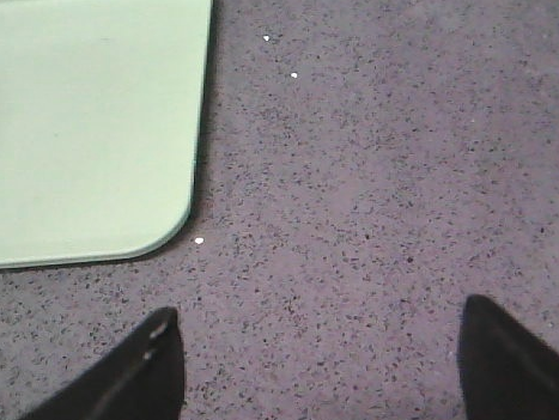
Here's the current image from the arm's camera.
Q1. I want to know how far pixel (143, 104) is from pixel (17, 269). Measure in mm. Leave out the unit.
A1. 133

Q2. How far into the scene is pixel (120, 64), counting from the camera? Measure in mm. Leave out the unit.
A2. 434

Q3. Distance of pixel (143, 104) from the lens? Measure in mm. Leave out the unit.
A3. 406

